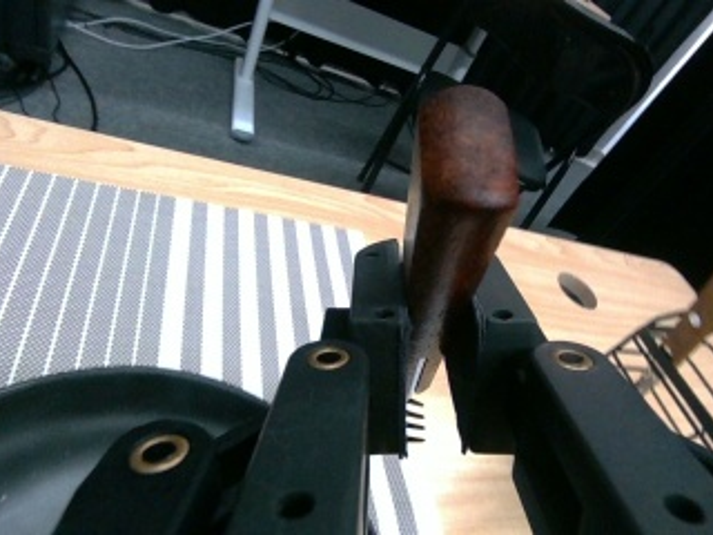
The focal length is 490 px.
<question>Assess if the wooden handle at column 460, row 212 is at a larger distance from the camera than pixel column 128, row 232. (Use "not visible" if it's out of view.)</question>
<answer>No.</answer>
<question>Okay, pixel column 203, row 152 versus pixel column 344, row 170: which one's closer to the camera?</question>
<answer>Pixel column 203, row 152.</answer>
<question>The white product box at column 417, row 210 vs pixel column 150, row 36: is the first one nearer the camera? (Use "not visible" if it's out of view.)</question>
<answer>not visible</answer>
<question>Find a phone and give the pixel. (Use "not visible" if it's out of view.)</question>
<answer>not visible</answer>
